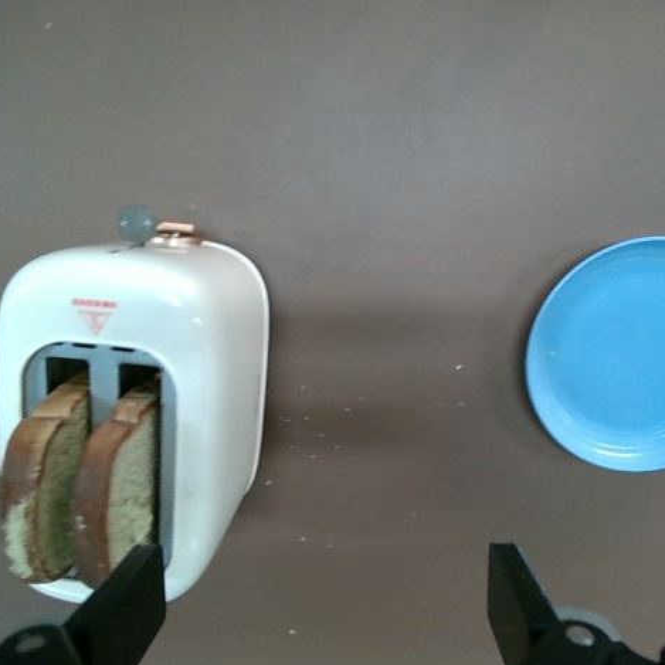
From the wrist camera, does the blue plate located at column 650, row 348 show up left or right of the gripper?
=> Right.
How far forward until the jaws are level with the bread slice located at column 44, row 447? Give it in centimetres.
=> About 11.0cm.
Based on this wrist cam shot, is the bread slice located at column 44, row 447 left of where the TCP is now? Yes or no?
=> Yes.
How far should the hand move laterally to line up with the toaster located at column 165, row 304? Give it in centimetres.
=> Left 9.8cm.
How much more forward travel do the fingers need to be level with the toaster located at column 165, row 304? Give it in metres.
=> About 0.140m.
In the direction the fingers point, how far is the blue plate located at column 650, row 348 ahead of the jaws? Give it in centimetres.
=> About 30.6cm.
